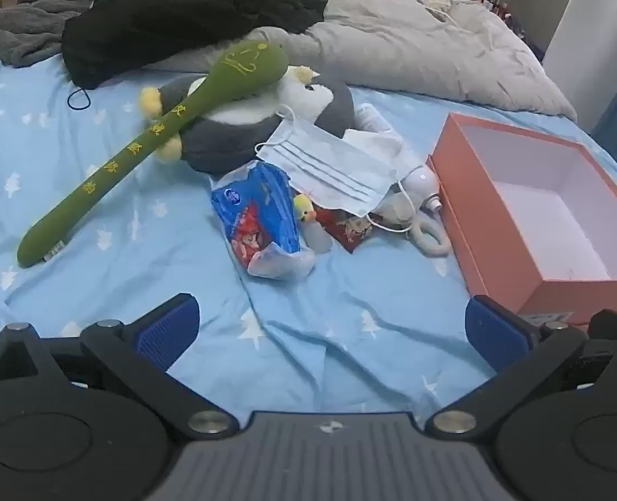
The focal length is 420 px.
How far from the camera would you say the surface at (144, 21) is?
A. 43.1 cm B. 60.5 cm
B.
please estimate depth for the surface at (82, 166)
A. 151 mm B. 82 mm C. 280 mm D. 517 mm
D.
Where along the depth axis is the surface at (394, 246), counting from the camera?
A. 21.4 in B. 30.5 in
A.
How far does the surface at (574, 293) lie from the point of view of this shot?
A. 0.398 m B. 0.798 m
A.
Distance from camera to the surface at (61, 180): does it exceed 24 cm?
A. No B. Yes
B.
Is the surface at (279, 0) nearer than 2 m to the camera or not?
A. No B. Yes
B.
